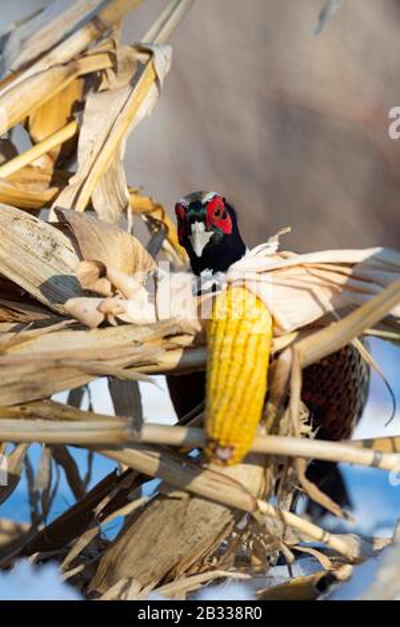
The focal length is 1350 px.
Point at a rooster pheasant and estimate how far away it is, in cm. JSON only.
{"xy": [320, 379], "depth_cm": 150.0}
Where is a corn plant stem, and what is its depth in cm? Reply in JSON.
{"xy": [227, 495], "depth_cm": 117.8}
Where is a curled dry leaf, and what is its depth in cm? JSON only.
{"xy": [115, 130], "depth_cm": 160.1}
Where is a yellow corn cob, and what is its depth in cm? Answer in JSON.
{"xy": [236, 372], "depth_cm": 113.7}
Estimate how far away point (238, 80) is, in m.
2.151
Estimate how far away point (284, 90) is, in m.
2.144
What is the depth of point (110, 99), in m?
1.631
